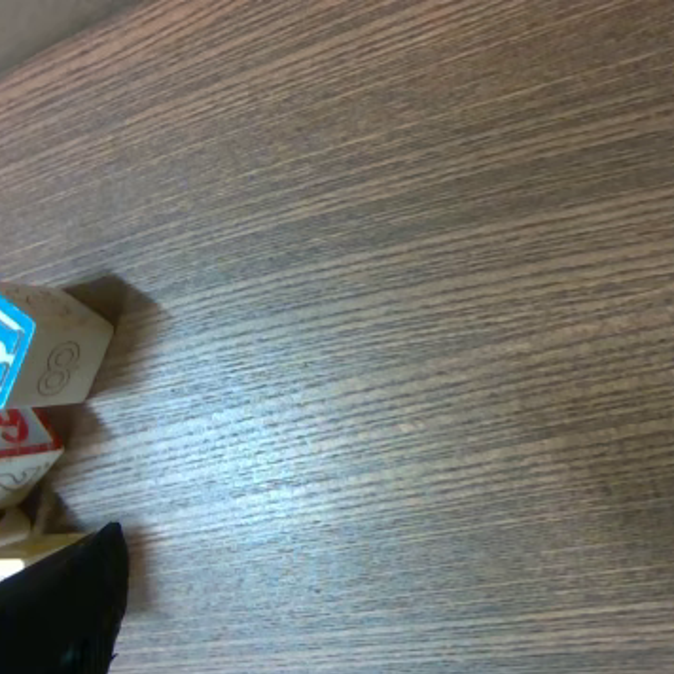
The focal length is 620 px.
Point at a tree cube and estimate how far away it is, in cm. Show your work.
Location: (27, 343)
Edges: (6, 406), (47, 288)
Span in the image = sqrt((47 - 6)**2 + (406 - 288)**2) = 125 px
Actual span ~ 3.8 cm
Depth = focal length * actual span / span in the image = 620 * 3.8 / 125 = 18.8 cm
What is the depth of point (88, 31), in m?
0.21
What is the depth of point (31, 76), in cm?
21.8
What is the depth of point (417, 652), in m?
0.17
